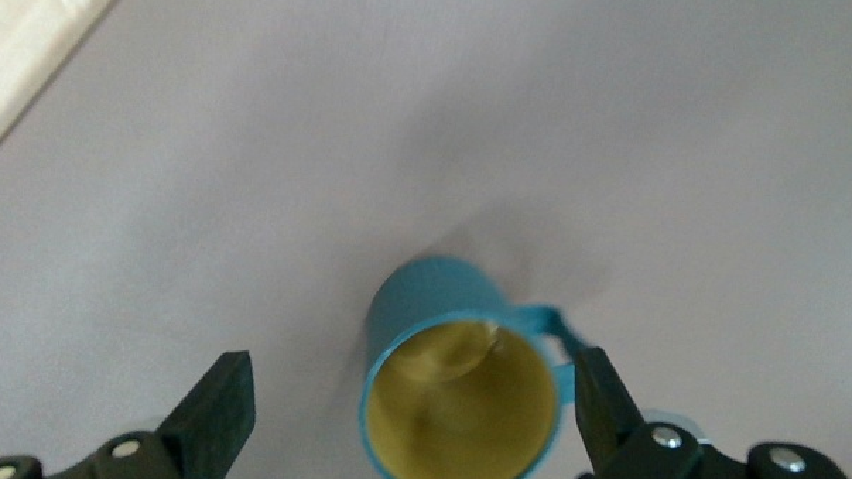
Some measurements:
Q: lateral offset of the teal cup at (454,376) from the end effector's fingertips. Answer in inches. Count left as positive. -0.6
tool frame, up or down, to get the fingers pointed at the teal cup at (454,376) down
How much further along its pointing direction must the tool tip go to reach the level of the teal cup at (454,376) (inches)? 5.1
